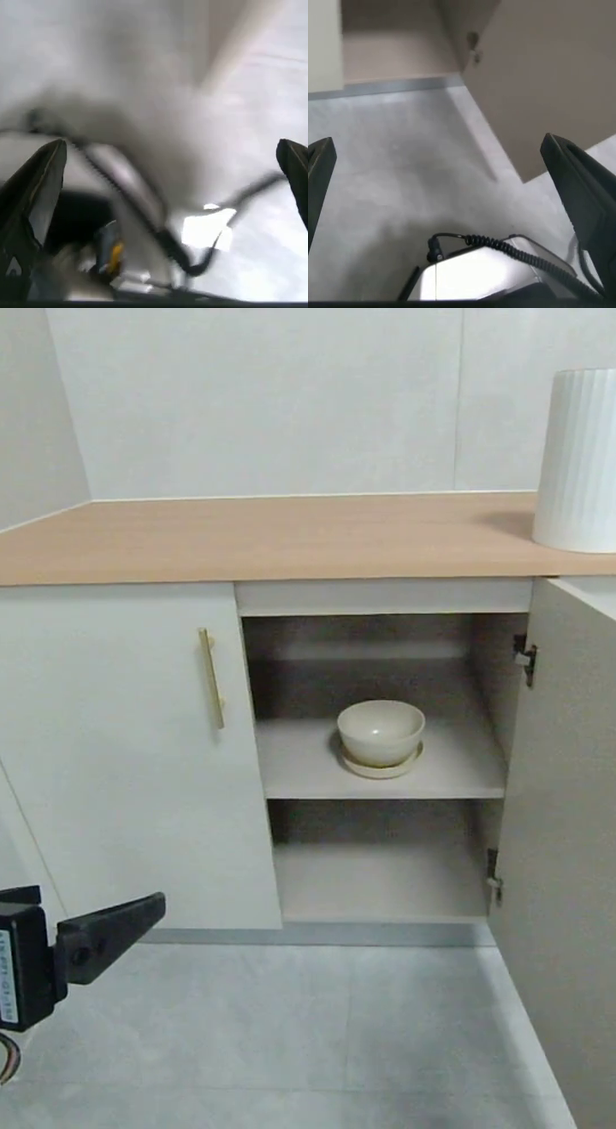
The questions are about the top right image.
- need distance the spot at <348, 264> to the floor at pixel <394, 154>
(Unit: inches)
- 13.0 in
- Quick one: depth of the floor at pixel <394, 154>, in inches?
- 32.2 in
- So how much further back is the spot at <422, 186> than the spot at <550, 150>, then, in inches?
- 26.7 in
- which is deeper the spot at <528, 205> or the spot at <370, 91>
- the spot at <528, 205>
- camera distance: the spot at <348, 264> less than the spot at <430, 91>?
- yes
